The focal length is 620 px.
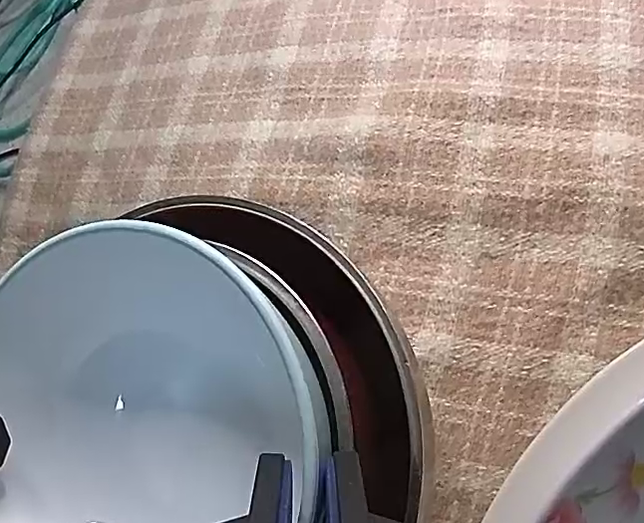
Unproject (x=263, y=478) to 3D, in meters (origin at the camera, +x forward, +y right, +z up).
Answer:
(0.105, -0.010, -0.039)

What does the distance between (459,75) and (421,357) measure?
0.358 ft

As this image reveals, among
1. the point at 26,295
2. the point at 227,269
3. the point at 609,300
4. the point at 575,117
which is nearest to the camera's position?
the point at 227,269

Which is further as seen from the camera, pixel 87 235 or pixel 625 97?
pixel 625 97

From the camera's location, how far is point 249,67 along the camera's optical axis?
27.5cm

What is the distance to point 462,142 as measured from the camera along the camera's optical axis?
218mm

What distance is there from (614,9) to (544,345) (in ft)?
0.447

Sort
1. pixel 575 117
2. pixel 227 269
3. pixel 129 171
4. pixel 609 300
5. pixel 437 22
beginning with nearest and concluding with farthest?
pixel 227 269 < pixel 609 300 < pixel 575 117 < pixel 437 22 < pixel 129 171

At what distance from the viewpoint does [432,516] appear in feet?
0.610

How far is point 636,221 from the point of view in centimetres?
18.3

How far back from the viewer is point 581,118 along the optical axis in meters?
0.203

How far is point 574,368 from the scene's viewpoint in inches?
7.18

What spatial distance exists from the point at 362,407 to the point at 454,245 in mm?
95

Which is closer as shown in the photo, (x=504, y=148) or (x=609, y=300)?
(x=609, y=300)

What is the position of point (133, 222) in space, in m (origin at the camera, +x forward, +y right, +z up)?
(0.140, -0.044, 0.010)

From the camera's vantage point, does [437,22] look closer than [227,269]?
No

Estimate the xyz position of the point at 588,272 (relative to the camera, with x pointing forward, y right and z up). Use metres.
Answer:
(0.188, 0.087, -0.002)

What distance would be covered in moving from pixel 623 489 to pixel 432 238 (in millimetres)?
113

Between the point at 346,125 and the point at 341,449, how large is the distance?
14.7 cm

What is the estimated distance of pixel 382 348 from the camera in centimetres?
13.7

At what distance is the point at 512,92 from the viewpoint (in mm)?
217

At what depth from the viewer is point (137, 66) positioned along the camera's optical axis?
0.310m

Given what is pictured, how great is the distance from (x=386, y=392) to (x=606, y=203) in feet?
0.363
